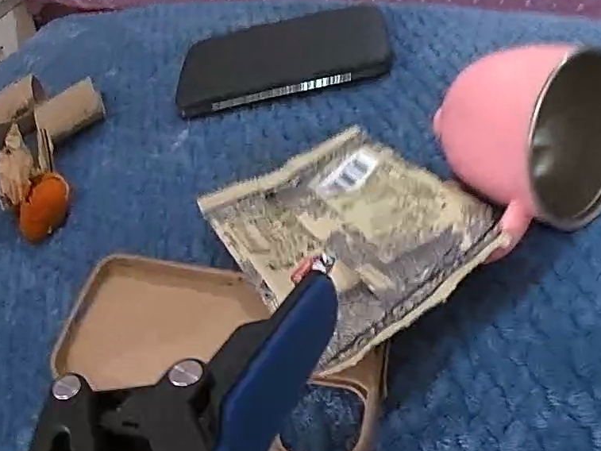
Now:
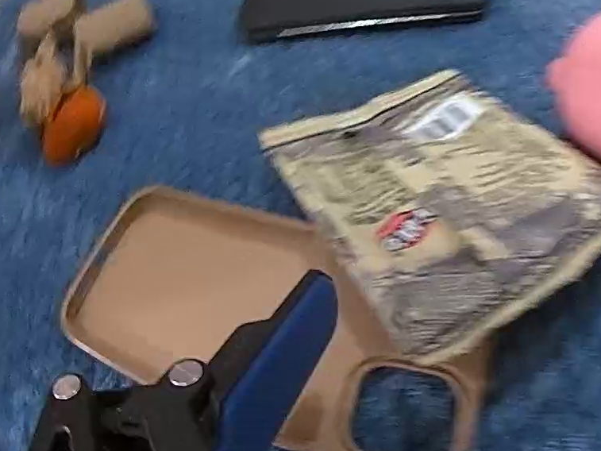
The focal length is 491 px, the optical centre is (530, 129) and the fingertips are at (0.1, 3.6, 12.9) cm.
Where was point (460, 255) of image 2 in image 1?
[354, 288]
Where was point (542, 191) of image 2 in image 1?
[425, 228]
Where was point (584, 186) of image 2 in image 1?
[461, 220]
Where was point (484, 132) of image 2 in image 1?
[380, 181]
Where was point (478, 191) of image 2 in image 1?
[372, 234]
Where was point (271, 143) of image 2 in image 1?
[208, 207]
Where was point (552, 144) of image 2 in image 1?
[436, 186]
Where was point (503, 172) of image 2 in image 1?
[394, 215]
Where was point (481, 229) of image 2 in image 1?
[372, 265]
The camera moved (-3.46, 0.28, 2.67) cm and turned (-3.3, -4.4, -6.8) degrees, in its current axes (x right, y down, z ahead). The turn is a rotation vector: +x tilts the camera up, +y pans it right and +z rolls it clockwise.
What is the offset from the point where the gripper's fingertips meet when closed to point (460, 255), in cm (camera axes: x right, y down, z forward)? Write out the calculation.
Match in image 1: (354, 288)
Lens distortion: too large to triangulate
Depth by eye ≈ 14.1 cm
Right of the camera = (x − centre x) × depth ÷ focal length = (460 − 530) × 14.1 ÷ 491 = -2.0 cm
Down from the camera = (y − centre y) × depth ÷ focal length = (255 − 129) × 14.1 ÷ 491 = 3.6 cm
Offset = (right, down, depth) − fingertips = (-2.0, 3.6, 14.1) − (0.1, 3.6, 12.9) = (-2.1, 0.0, 1.2) cm
Between the fingers? maybe
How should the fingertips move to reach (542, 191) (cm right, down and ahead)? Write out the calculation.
Match in image 1: (425, 228)
Lens distortion: small
With the camera's turn undone = (425, 228) rotated by (3.3, 4.4, 6.8) degrees = (456, 187)
Parallax in x = 456 − 542 = -86 px
Pixels from centre = 456 − 530 = -74 px
Depth = (focal length × move right − pixels from centre × move ahead) ÷ parallax = (491 × (-3.46) − (-74) × 2.67) ÷ (-86) = (-1698.86 − (-197.58)) ÷ (-86) = -1501.28 ÷ (-86) = 17.5 cm
Right of the camera = (x − centre x) × depth ÷ focal length = (542 − 530) × 17.5 ÷ 491 = 0.4 cm
Down from the camera = (y − centre y) × depth ÷ focal length = (191 − 129) × 17.5 ÷ 491 = 2.2 cm
Offset = (right, down, depth) − fingertips = (0.4, 2.2, 17.5) − (0.1, 3.6, 12.9) = (0.3, -1.4, 4.6) cm
Between the fingers? no
